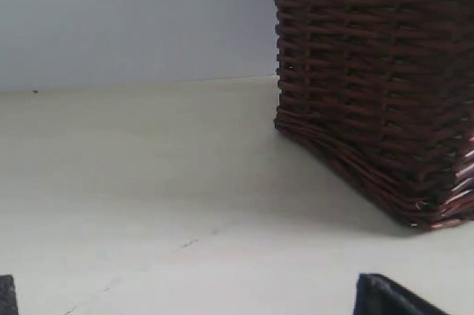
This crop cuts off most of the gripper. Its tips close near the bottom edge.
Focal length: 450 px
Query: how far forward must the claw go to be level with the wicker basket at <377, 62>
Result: 297mm.
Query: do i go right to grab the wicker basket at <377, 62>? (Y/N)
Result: Y.
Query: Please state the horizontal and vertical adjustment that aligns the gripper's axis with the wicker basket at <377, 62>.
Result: Right by 164mm, up by 37mm.
